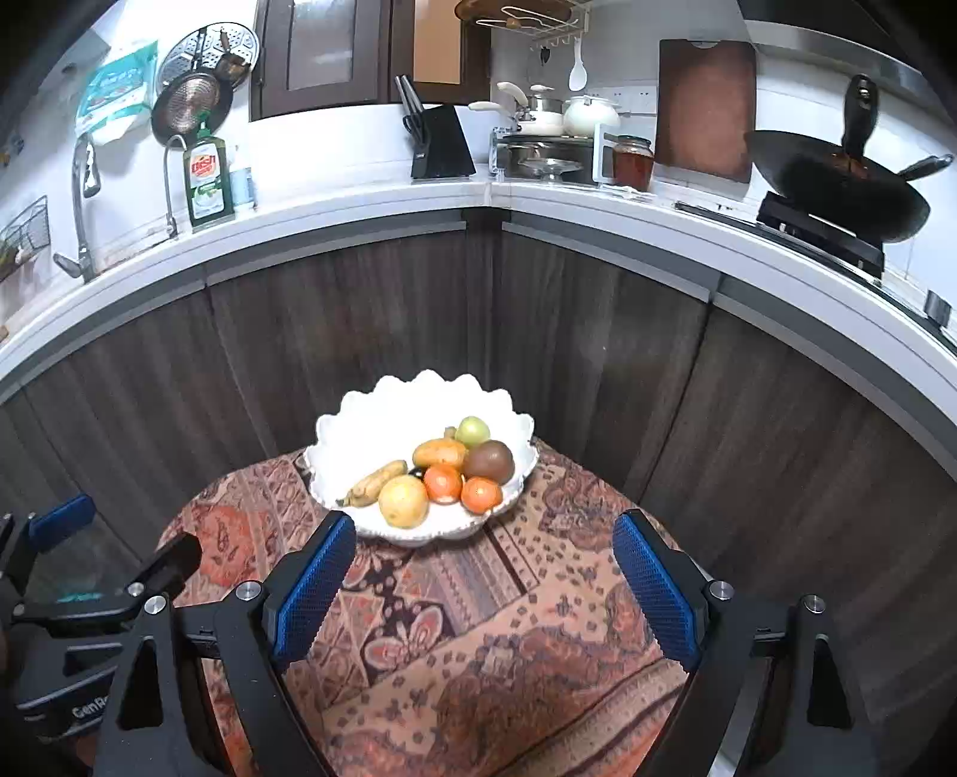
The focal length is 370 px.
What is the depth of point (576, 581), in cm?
35.3
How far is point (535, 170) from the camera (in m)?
0.864
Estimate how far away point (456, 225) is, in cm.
52.6
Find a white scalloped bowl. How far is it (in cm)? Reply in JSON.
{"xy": [380, 427], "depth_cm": 51.2}
